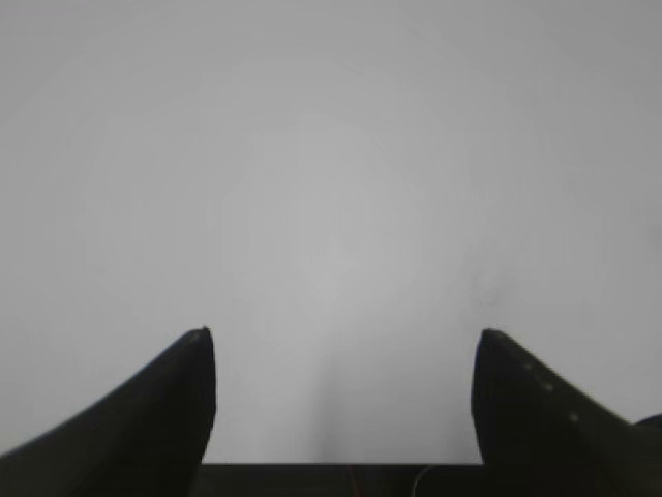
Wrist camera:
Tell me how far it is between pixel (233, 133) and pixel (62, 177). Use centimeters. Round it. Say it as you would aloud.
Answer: Eleven centimetres.
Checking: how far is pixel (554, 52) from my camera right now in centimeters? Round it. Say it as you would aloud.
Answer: Thirty-one centimetres.
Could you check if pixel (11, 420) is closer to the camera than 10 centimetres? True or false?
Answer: False.
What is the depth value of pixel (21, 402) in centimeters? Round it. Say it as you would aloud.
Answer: Thirty centimetres.
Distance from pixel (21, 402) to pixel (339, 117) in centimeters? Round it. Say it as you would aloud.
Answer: Twenty-five centimetres.
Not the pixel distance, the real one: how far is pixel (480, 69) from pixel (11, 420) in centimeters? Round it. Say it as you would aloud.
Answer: Thirty-five centimetres.
